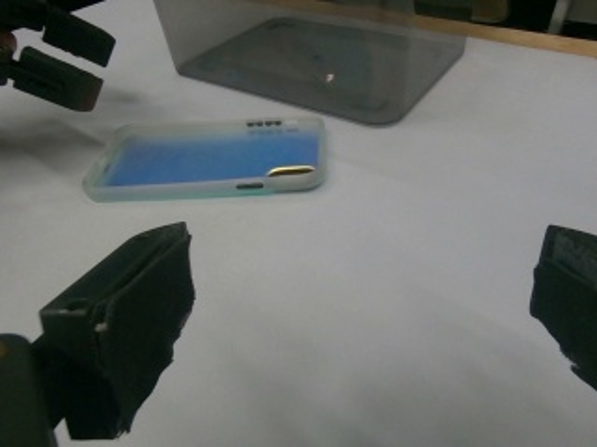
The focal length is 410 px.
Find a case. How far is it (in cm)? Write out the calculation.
Location: (209, 161)
Edges: (94, 166), (325, 153)
Size in pixels = √((325 - 94)² + (166 - 153)²) = 231 px
True size ≈ 15.2 cm
Distance from the camera = focal length × true size / size in pixels = 410 × 15.2 / 231 = 27.0 cm
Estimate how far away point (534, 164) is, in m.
0.24
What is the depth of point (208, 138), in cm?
28.7
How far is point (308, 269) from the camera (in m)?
0.20
